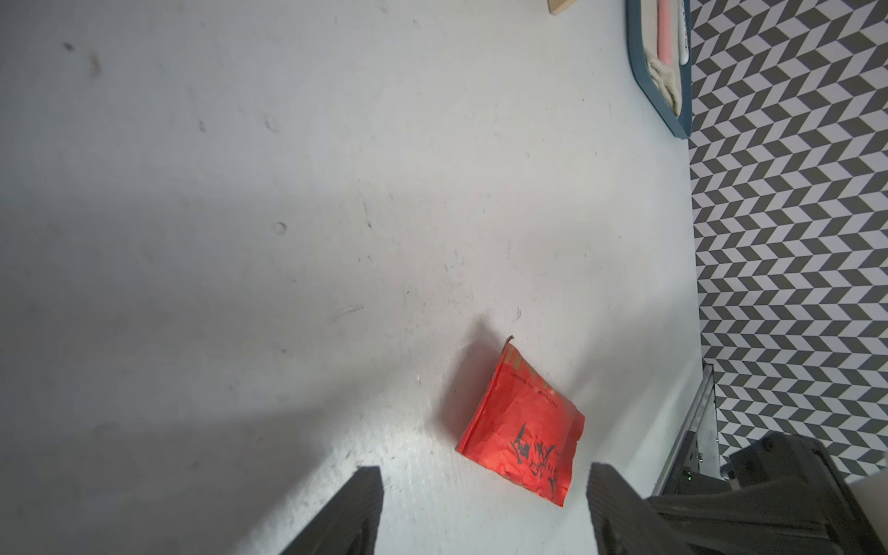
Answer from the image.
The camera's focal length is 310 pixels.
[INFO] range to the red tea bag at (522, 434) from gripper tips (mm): 64
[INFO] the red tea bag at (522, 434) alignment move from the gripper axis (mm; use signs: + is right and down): (25, 36)
